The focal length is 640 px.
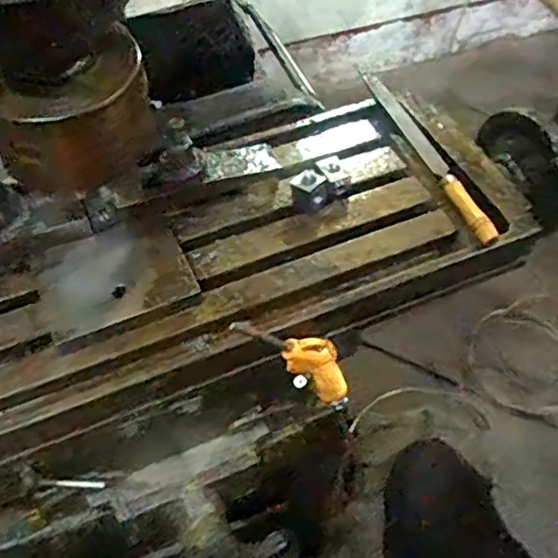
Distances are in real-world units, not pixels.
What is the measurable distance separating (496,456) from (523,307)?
1.103ft

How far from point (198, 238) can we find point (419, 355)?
101.9 cm

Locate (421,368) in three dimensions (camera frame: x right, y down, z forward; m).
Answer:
(0.327, 0.204, 1.500)

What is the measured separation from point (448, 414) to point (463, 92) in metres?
1.37

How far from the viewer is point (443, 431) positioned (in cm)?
136.9

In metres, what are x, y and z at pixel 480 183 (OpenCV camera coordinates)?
(0.205, -0.098, 0.658)

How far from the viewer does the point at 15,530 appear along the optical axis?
0.66 m

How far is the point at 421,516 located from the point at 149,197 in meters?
0.45

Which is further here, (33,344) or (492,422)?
(492,422)

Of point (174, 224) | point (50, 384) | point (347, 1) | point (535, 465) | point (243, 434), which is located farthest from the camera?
point (347, 1)

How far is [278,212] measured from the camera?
0.62m

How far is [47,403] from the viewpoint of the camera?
0.53m

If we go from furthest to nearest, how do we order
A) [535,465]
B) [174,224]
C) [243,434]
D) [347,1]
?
[347,1]
[535,465]
[243,434]
[174,224]

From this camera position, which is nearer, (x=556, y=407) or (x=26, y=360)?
(x=26, y=360)

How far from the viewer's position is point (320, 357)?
0.57 m

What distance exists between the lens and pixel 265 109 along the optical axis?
0.70 meters

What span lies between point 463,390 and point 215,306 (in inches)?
42.41

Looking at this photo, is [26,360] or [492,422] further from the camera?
[492,422]

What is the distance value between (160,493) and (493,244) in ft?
1.32

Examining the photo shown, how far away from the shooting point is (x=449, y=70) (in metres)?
2.25

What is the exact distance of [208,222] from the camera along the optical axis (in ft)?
1.99

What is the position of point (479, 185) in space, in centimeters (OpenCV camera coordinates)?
(20.4, -9.6, 65.9)

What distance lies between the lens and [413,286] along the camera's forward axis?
1.988ft
